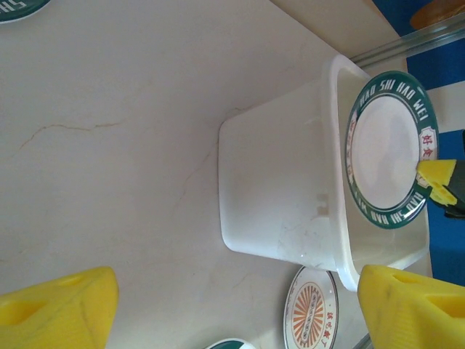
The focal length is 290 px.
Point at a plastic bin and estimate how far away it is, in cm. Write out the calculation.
Location: (288, 209)
Edge pixels: (271, 101), (352, 290)
Apparent size = √((352 − 271)² + (290 − 101)²) = 206 px
True size ≈ 21.1 cm
Distance = focal length × true size / apparent size = 290 × 21.1 / 206 = 29.7 cm
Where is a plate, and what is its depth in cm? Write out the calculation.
Location: (391, 134)
Edge pixels: (391, 71), (391, 228)
Apparent size = 228 − 71 = 157 px
True size ≈ 18.0 cm
Distance = focal length × true size / apparent size = 290 × 18.0 / 157 = 33.2 cm
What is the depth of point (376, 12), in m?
0.600
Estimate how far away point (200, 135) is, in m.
0.373
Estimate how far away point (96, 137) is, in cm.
27.8
